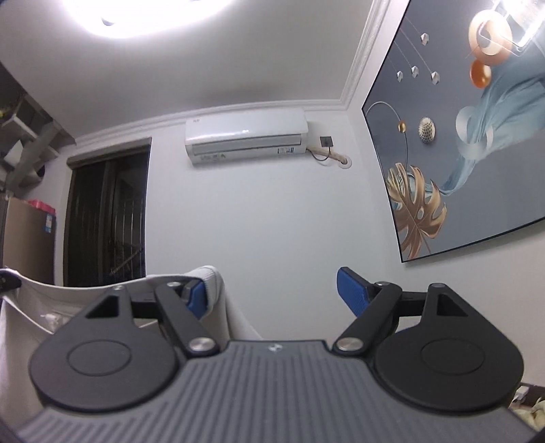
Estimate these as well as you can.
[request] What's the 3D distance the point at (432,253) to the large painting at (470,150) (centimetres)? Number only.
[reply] 49
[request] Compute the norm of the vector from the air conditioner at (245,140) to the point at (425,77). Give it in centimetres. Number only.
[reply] 111
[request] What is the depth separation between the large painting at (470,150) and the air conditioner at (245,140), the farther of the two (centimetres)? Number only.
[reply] 89
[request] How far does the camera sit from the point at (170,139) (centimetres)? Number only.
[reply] 175
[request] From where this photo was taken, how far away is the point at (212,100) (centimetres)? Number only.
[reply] 164
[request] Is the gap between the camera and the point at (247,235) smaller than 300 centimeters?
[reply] Yes
